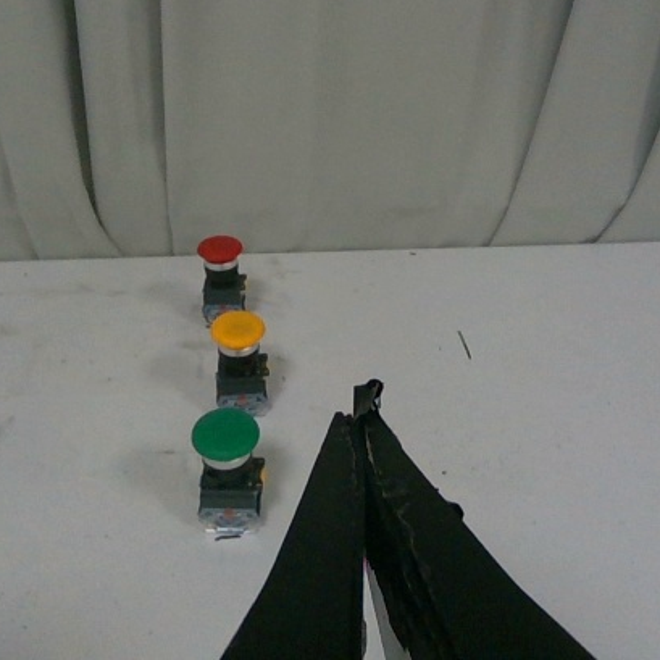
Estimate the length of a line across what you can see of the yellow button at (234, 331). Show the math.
Actual size ≈ 3.6 cm
Opposite edges: (212, 331), (263, 331)
Size in pixels = 263 - 212 = 51 px
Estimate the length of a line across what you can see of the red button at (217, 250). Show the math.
Actual size ≈ 3.6 cm
Opposite edges: (197, 250), (241, 250)
Size in pixels = 241 - 197 = 44 px
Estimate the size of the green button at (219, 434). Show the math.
Actual size ≈ 3.7 cm
Opposite edges: (192, 434), (258, 434)
Size in pixels = 258 - 192 = 66 px
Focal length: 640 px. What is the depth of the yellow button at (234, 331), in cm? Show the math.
Distance = focal length × actual size / size in pixels = 640 × 3.6 / 51 = 45.2 cm
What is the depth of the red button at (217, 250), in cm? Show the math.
Distance = focal length × actual size / size in pixels = 640 × 3.6 / 44 = 52.4 cm
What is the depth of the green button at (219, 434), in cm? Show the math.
Distance = focal length × actual size / size in pixels = 640 × 3.7 / 66 = 35.9 cm
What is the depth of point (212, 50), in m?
0.53
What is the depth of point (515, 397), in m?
0.49
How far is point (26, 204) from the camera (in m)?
0.62
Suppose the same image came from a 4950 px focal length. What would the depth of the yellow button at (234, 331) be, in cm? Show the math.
Distance = focal length × actual size / size in pixels = 4950 × 3.6 / 51 = 349.4 cm
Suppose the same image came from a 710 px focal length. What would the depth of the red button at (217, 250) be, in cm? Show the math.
Distance = focal length × actual size / size in pixels = 710 × 3.6 / 44 = 58.1 cm
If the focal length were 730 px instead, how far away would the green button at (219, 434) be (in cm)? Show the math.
Distance = focal length × actual size / size in pixels = 730 × 3.7 / 66 = 40.9 cm
